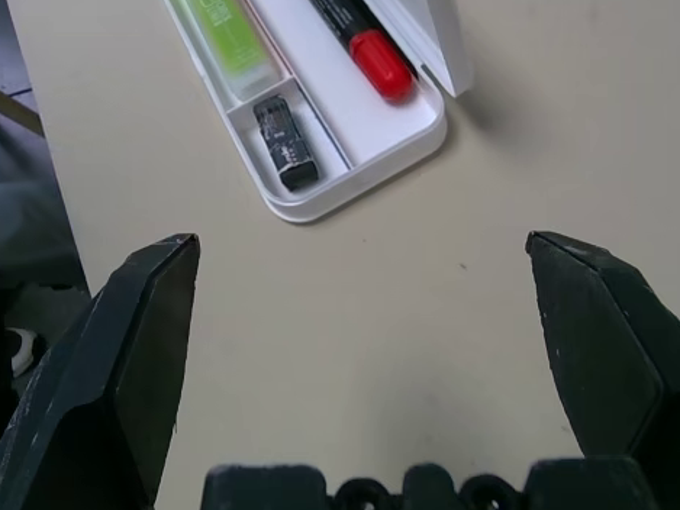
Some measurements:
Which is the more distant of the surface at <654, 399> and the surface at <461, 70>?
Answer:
The surface at <461, 70> lies farther out.
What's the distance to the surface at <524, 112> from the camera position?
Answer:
It's about 24.1 centimeters away.
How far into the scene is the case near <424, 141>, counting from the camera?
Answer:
The camera is 23.4 centimeters from the case near <424, 141>.
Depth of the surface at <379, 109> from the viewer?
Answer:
About 25.0 centimeters.
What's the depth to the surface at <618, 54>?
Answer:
It's about 24.0 centimeters away.
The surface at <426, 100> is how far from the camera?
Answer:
Its depth is about 24.5 centimeters.
